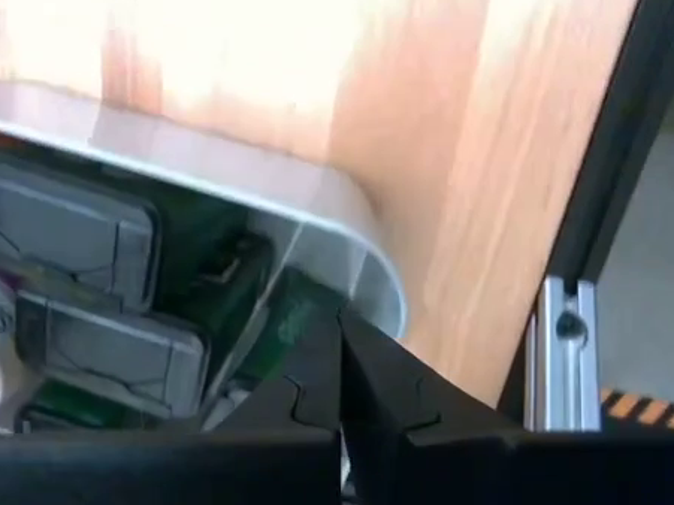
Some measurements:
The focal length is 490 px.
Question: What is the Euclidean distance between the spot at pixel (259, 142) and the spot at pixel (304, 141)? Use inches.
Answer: 0.7 in.

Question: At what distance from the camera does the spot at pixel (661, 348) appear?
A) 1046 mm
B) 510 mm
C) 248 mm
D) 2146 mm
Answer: A

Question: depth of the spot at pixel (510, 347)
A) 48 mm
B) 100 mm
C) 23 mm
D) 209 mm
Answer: D

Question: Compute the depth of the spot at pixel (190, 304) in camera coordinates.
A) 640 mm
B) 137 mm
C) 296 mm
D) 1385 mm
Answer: B

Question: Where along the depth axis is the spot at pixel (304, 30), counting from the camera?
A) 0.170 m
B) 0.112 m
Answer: A

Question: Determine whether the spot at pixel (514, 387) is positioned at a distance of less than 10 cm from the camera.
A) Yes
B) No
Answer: B

